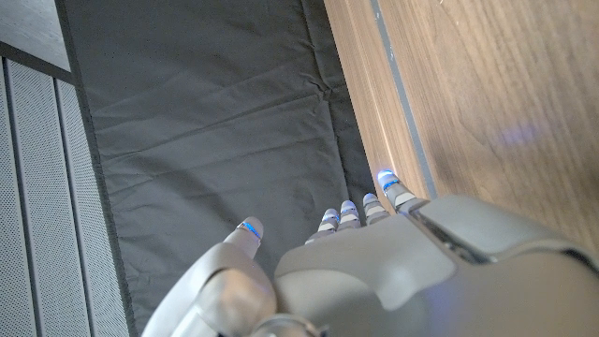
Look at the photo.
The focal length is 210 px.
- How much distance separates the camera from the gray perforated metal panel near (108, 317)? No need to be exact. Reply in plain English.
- Close to 119 centimeters.
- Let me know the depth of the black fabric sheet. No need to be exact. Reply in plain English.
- Around 62 centimeters.
